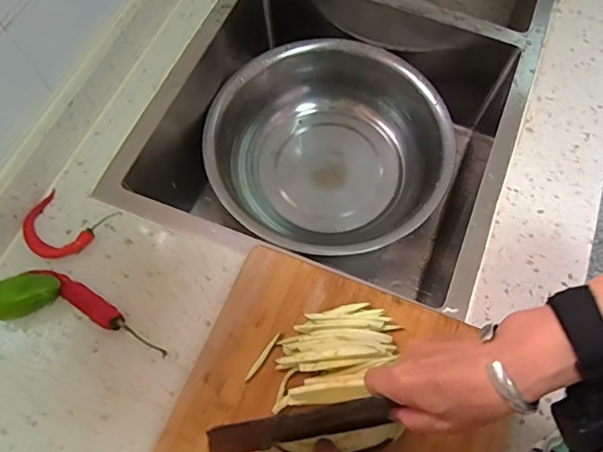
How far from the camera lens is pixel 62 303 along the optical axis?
0.517 meters

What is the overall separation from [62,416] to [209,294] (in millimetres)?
170

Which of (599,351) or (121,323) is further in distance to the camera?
(121,323)

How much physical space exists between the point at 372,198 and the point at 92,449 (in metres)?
0.501

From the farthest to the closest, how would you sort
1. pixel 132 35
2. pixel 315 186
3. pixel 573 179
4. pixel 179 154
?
pixel 179 154 → pixel 315 186 → pixel 132 35 → pixel 573 179

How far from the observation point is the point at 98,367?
0.495 m

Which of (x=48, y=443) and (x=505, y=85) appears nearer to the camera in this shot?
(x=48, y=443)

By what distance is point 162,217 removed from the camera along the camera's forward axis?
0.554m

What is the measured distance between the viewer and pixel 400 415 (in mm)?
368

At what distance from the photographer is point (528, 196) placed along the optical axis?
0.552m

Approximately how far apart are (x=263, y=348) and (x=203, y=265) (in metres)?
0.113

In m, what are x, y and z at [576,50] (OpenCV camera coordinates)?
(0.363, -0.232, 0.637)

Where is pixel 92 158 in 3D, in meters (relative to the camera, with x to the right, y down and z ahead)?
(-0.239, -0.077, 0.589)

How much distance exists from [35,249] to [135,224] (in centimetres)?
10.1

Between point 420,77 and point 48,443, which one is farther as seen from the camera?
point 420,77

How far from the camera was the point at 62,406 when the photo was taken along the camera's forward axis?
0.480 m

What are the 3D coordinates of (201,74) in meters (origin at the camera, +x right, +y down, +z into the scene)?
(-0.171, -0.259, 0.868)

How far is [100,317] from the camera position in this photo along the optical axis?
0.499 metres

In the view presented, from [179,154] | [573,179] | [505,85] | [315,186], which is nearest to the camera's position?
[573,179]

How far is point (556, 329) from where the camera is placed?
30.4 centimetres

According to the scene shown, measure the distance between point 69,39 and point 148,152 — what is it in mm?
200

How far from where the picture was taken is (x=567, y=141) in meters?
0.582

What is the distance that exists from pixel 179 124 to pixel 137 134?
10.44 inches
